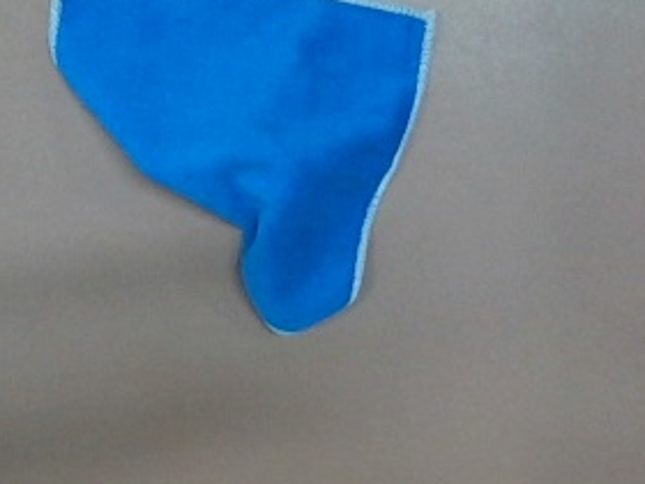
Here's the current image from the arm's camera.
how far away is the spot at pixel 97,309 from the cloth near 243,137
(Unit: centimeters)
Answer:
15.2
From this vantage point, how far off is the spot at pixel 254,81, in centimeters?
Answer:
57.2
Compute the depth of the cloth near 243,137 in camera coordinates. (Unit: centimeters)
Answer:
57.6
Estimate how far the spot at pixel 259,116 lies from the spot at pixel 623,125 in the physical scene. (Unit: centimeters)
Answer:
23.1
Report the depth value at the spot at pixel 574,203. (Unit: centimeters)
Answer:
58.6
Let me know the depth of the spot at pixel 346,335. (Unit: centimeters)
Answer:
60.0
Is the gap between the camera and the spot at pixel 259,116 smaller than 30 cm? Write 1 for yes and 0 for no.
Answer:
0
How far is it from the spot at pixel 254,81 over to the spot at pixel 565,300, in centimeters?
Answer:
24.9
